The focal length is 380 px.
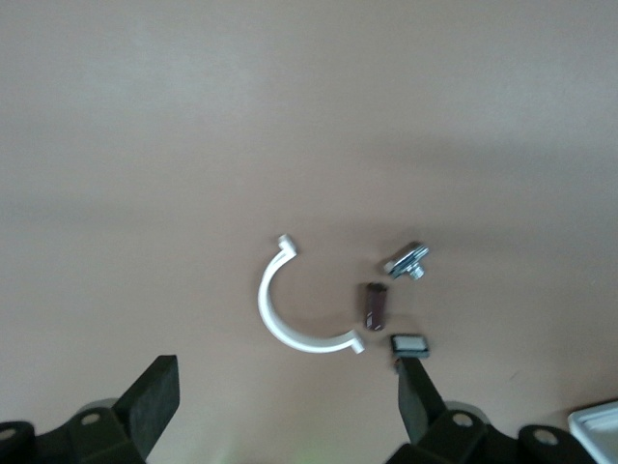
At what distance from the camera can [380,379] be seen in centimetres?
57.2

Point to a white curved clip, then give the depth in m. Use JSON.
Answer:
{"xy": [271, 319], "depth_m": 0.521}

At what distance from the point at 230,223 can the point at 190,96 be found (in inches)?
6.45

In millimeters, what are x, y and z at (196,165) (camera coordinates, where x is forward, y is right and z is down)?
(474, -147, -89)

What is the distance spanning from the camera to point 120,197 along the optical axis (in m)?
0.49

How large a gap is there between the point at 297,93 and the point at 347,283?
25.7 centimetres

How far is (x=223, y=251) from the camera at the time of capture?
51.0 cm

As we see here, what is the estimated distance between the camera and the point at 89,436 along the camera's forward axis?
0.10 m

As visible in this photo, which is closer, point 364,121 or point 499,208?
point 364,121

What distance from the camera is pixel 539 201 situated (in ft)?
1.58

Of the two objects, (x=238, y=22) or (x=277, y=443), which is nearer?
(x=238, y=22)

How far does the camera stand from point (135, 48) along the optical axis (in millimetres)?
432

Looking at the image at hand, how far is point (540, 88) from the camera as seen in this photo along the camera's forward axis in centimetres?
43.8

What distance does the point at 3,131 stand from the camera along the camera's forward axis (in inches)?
18.27

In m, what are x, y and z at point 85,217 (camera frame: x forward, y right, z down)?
(0.498, -0.304, -0.024)

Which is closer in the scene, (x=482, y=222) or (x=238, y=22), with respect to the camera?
(x=238, y=22)

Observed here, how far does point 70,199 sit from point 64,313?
177mm

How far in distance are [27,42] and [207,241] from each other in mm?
307
